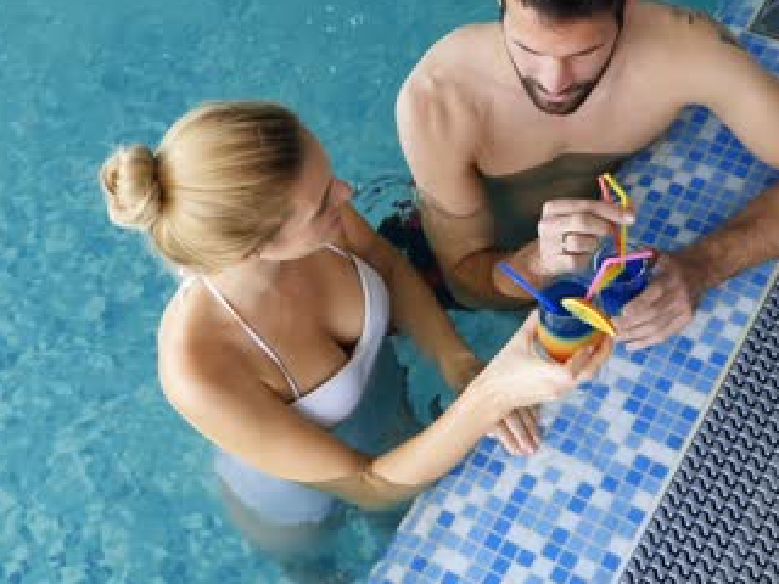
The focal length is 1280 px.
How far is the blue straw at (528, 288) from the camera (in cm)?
208.0
